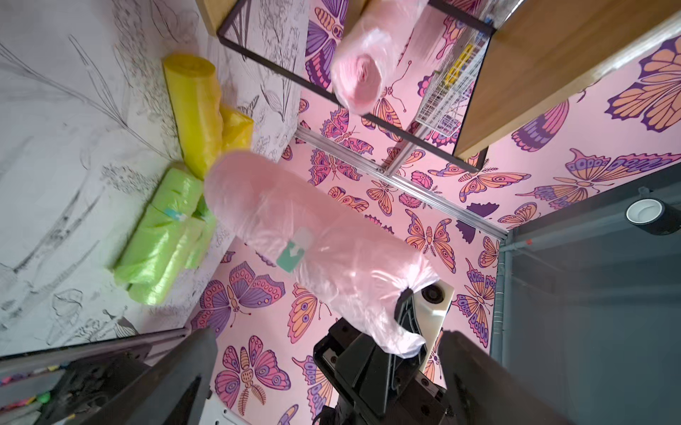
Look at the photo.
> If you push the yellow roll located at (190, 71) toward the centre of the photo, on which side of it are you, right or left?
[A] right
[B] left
[B]
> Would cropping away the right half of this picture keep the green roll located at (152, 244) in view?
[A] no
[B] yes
[B]
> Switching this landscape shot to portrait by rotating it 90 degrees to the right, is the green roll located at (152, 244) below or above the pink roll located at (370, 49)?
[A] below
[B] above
[B]
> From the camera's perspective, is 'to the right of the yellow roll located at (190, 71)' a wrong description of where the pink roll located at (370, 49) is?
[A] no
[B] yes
[A]
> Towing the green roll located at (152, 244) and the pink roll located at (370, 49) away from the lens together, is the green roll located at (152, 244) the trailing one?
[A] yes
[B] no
[B]
